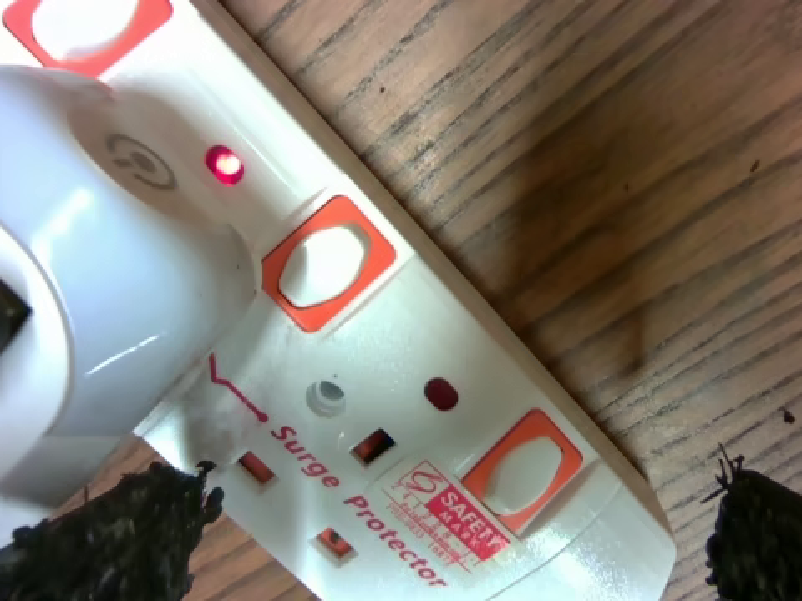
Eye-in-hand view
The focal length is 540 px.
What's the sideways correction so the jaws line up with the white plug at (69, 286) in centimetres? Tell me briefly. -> 4.4 centimeters to the left or so.
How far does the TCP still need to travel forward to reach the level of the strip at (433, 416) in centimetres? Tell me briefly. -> I'd say 1.1 centimeters.
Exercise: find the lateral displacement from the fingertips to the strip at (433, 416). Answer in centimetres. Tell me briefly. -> Something like 0.5 centimeters to the left.
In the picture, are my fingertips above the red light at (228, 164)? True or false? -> False.
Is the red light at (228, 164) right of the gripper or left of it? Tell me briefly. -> The red light at (228, 164)? left.
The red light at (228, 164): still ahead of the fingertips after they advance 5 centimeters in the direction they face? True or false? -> false
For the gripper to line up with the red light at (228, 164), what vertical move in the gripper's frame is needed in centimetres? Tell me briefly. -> Shift 5.4 centimeters up to line up.
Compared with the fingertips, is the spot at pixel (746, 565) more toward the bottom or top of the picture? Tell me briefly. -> The spot at pixel (746, 565) is nearer the bottom of the picture than the fingertips.
